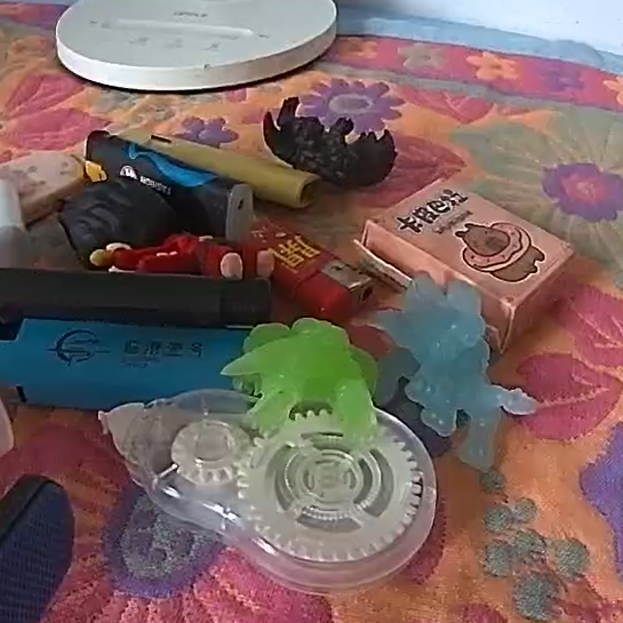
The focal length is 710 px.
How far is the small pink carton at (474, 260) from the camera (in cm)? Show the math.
True size ≈ 5.7 cm
Opposite edges: (389, 208), (545, 304)
Size in the image = √((545 - 389)² + (304 - 208)²) = 183 px
Depth = focal length · true size / size in the image = 710 · 5.7 / 183 = 22.1 cm
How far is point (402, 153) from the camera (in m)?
0.289
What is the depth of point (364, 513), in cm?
14.6
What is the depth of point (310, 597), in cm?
14.2
